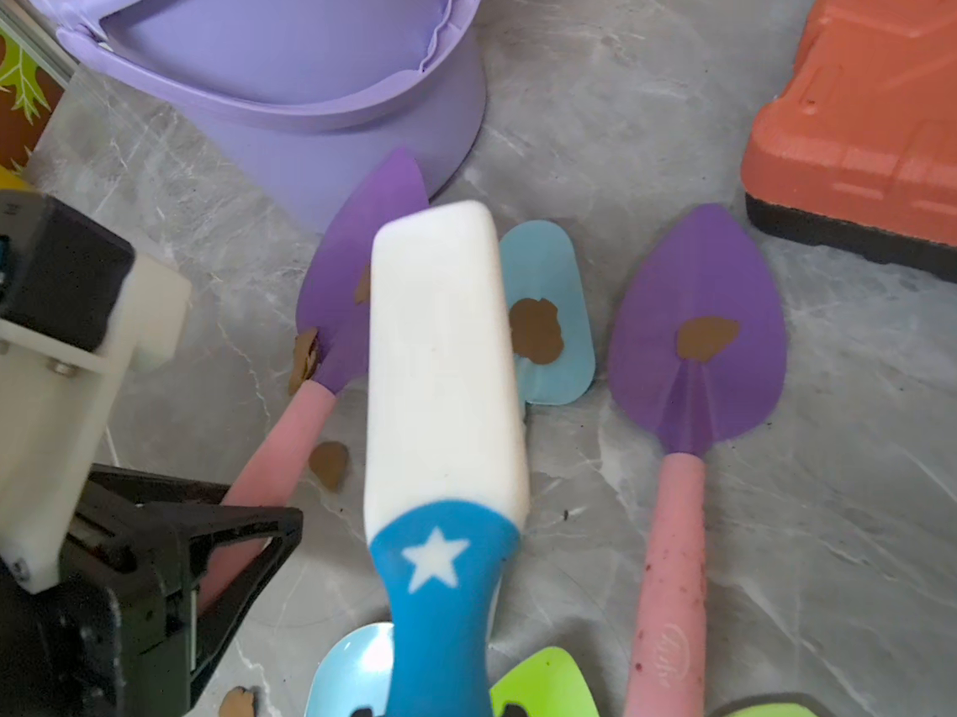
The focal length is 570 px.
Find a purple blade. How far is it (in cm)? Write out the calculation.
Pixel: (698, 404)
Edges: (640, 269), (766, 417)
Span in pixels = √((766 − 640)² + (417 − 269)²) = 194 px
Physical span ≈ 8.2 cm
Depth = focal length × physical span / span in pixels = 570 × 8.2 / 194 = 24.1 cm
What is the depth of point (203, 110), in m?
0.256
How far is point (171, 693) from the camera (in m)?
0.157
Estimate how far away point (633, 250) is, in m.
0.291
